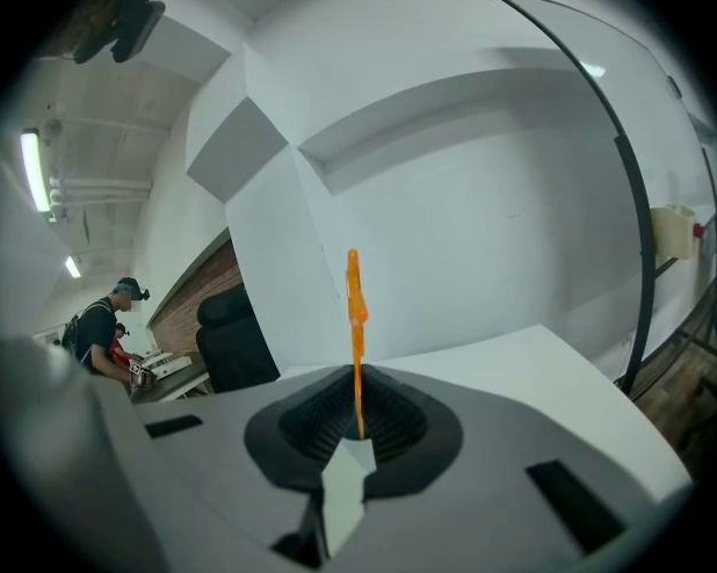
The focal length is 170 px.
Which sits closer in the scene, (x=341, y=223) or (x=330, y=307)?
(x=330, y=307)

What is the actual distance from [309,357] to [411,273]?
46.3 centimetres

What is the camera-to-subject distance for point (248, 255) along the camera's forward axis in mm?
585

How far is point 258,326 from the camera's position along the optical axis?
76.1 centimetres

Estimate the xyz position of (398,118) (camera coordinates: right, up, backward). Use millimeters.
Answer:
(138, 569, -445)

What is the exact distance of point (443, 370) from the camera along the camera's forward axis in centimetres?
35.4

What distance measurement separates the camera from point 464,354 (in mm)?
377

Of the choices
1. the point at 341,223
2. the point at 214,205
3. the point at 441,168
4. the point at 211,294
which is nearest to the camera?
the point at 441,168

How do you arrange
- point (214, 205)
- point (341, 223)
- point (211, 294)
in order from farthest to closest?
point (211, 294) → point (214, 205) → point (341, 223)

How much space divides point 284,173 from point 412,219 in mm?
438

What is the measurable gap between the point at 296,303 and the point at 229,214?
48.3 centimetres

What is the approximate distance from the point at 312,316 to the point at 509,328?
689mm

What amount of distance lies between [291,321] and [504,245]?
0.75m

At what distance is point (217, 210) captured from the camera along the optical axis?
69.4 centimetres

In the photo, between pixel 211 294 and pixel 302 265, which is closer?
pixel 302 265

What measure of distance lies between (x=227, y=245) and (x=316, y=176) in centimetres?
74.4

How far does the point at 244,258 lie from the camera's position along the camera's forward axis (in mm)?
598

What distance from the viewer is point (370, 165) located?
0.54 meters

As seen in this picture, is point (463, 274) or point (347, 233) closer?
point (463, 274)

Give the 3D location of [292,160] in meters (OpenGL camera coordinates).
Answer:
(-0.201, 0.385, -0.445)

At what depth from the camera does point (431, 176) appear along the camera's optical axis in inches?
19.34

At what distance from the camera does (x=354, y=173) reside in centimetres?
56.7

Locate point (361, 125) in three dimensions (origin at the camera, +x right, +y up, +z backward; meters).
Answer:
(0.010, 0.523, -0.445)
